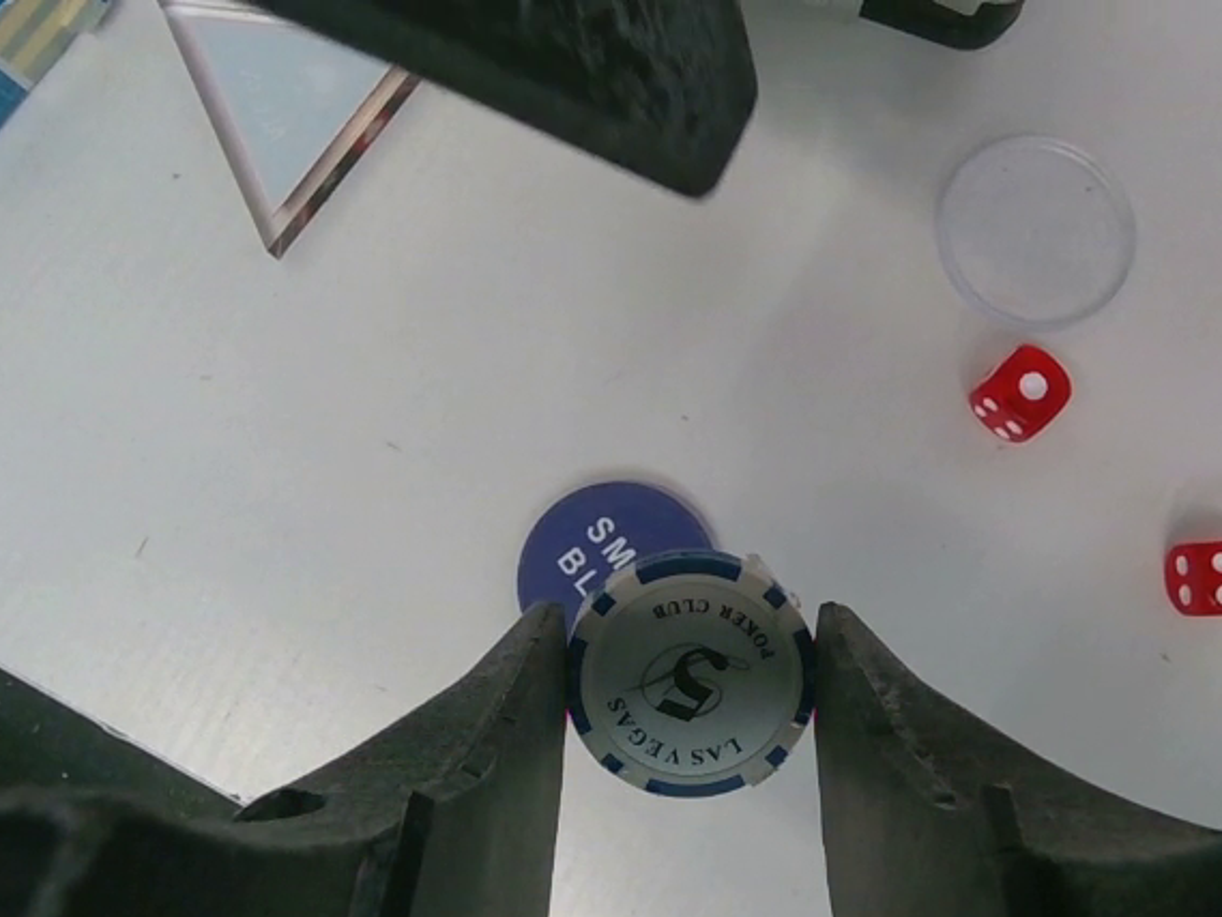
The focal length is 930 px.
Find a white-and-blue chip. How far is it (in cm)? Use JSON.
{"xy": [694, 656], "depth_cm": 14.1}
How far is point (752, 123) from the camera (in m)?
0.23
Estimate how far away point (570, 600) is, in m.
0.22
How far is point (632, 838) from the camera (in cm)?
21.8
